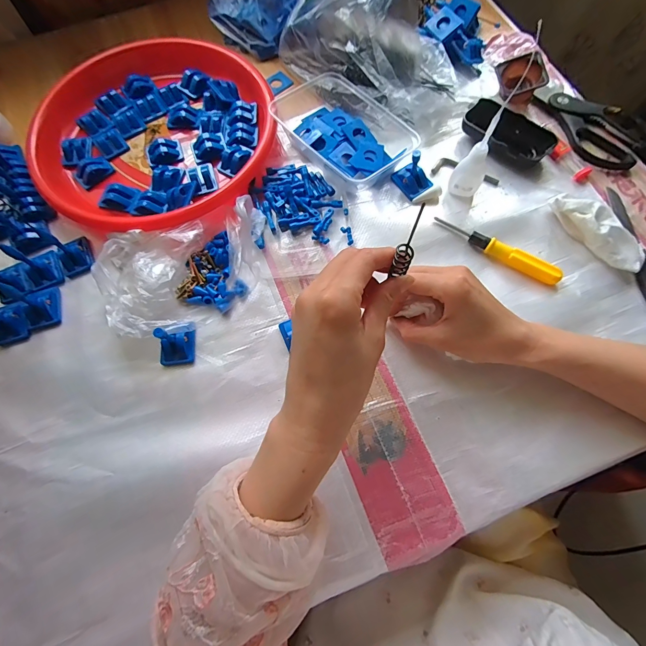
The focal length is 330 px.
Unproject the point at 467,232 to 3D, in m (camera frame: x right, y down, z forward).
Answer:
(0.164, -0.103, 0.375)

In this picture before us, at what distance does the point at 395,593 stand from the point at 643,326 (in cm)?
38.5

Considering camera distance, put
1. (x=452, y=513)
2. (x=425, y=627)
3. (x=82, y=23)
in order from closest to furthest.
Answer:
(x=452, y=513)
(x=425, y=627)
(x=82, y=23)

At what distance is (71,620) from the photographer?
274 millimetres

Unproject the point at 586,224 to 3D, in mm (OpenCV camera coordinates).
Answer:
(283, -106, 355)

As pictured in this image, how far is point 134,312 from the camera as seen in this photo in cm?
33.3

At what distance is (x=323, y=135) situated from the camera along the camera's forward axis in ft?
1.382

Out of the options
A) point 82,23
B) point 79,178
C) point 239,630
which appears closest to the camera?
point 239,630

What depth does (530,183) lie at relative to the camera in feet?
1.315

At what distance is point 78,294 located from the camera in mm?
382

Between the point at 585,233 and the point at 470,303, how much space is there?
198 mm

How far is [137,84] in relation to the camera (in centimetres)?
46.8

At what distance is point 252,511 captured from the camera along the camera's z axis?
0.695 feet

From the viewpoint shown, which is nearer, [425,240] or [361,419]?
[361,419]

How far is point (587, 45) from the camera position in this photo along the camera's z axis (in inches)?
37.09

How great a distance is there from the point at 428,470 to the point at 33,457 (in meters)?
0.372

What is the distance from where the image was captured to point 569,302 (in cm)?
35.1

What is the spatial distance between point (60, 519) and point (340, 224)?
0.398 metres

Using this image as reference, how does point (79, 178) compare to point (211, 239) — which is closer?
point (211, 239)

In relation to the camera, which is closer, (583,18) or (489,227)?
(489,227)

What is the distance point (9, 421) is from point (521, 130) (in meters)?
0.659

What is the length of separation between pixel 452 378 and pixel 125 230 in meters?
0.388

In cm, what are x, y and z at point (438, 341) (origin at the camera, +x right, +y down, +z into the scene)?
(10.6, 1.7, 30.3)
